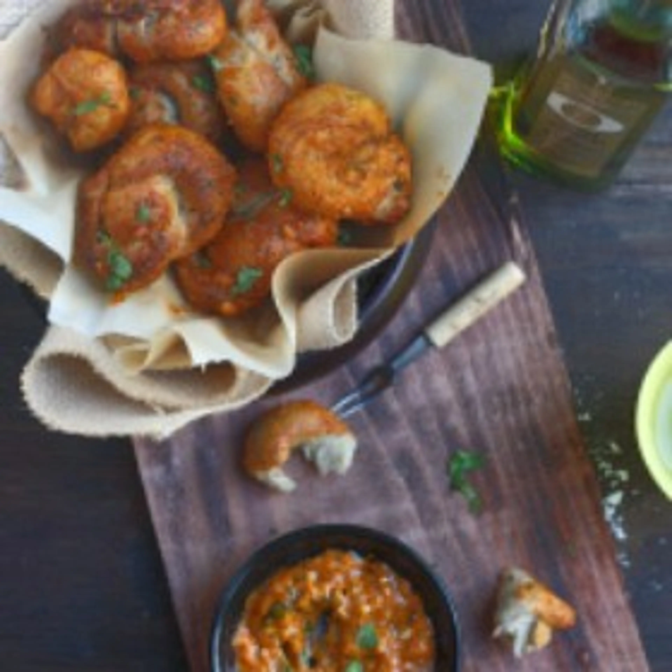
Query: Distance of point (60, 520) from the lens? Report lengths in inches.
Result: roughly 37.2 inches
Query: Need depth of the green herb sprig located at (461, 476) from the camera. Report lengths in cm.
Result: roughly 93.0 centimetres
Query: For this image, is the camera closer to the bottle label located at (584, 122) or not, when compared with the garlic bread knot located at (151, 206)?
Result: no
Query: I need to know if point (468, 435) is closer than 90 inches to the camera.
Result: yes
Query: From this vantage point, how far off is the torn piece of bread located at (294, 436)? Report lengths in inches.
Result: roughly 35.6 inches
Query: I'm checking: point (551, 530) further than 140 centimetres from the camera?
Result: no
